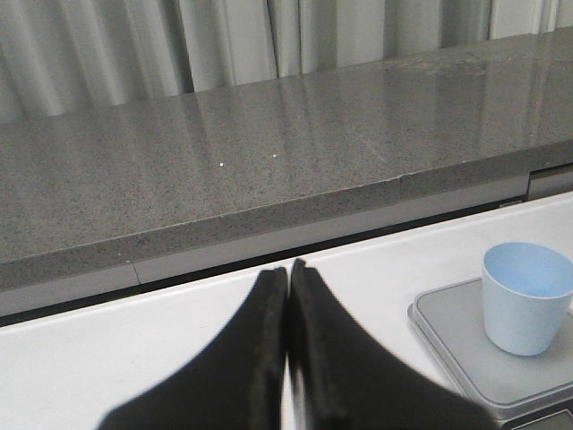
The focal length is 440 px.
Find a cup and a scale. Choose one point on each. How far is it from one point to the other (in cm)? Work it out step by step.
Cup: pixel (528, 278), depth ≈ 40.9 cm
Scale: pixel (525, 391), depth ≈ 37.5 cm
Difference across the image ≈ 9.3 cm
Depth difference = 40.9 - 37.5 = 3.4 cm
Straight-line distance = √(difference across the image² + depth difference²) = √(9.3² + 3.4²) = 9.9 cm
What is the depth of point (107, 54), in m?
1.029
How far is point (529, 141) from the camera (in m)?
0.642
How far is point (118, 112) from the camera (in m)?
1.036
